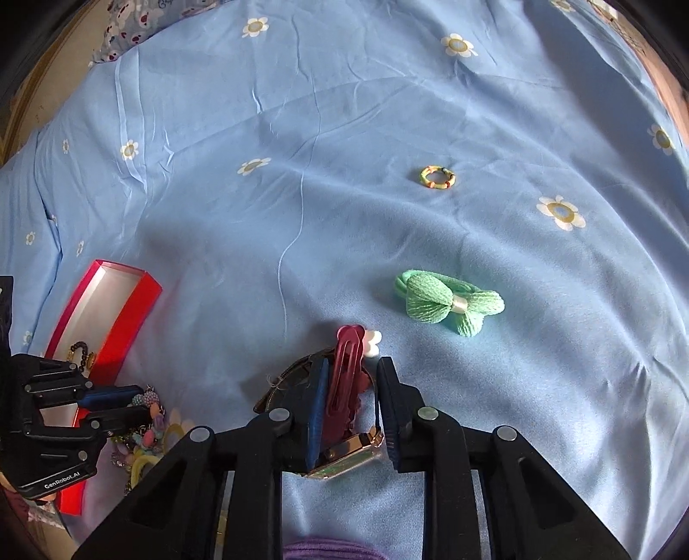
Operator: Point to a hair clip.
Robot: (345, 371)
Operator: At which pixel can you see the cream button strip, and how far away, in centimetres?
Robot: The camera can't see the cream button strip from here.
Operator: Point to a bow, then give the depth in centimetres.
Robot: (448, 307), 10.6 centimeters
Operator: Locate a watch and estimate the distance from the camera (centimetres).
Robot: (345, 459), 8.9 centimeters
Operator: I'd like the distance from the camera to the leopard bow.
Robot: I can't see the leopard bow here.
